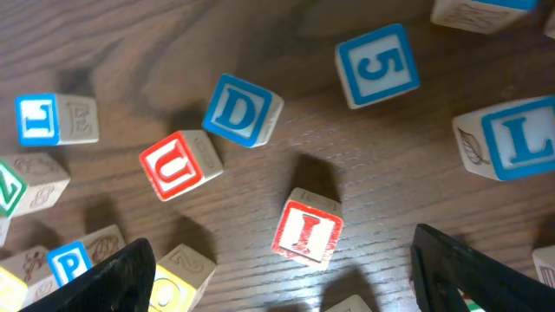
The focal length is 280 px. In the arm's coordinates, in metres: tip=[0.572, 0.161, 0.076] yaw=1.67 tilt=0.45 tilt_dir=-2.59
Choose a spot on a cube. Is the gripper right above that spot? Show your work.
Cube: at (310, 221)
Spot straight below the gripper: (294, 221)
Offset right in the image ≈ 0.008 m
Offset up in the image ≈ 0.001 m
Image right, in the arm's axes = (cos(yaw), sin(yaw)) = (cos(1.67), sin(1.67)) = (-0.099, 0.995)
Image up, in the arm's axes = (-sin(yaw), cos(yaw)) = (-0.995, -0.099)
Move = offset right * image right + offset up * image up = 0.008 * (-0.099, 0.995) + 0.001 * (-0.995, -0.099) = (-0.002, 0.008) m
Goal = tip + move = (0.572, 0.161) + (-0.002, 0.008) = (0.570, 0.169) m
Length of the move = sqrt((-0.002)^2 + 0.008^2) = 0.008 m
Lined up (within 0.02 m)? 0.008 < 0.02, so yes
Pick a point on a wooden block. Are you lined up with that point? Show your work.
Wooden block: at (504, 133)
Spot straight below the gripper: (294, 221)
Offset right in the image ≈ 0.091 m
Offset up in the image ≈ 0.044 m
Image right, in the arm's axes = (cos(yaw), sin(yaw)) = (cos(1.67), sin(1.67)) = (-0.099, 0.995)
Image up, in the arm's axes = (-sin(yaw), cos(yaw)) = (-0.995, -0.099)
Move = offset right * image right + offset up * image up = 0.091 * (-0.099, 0.995) + 0.044 * (-0.995, -0.099) = (-0.053, 0.086) m
Goal = tip + move = (0.572, 0.161) + (-0.053, 0.086) = (0.519, 0.247) m
Length of the move = sqrt((-0.053)^2 + 0.086^2) = 0.101 m
Lined up (within 0.02 m)? 0.101 >= 0.02, so no
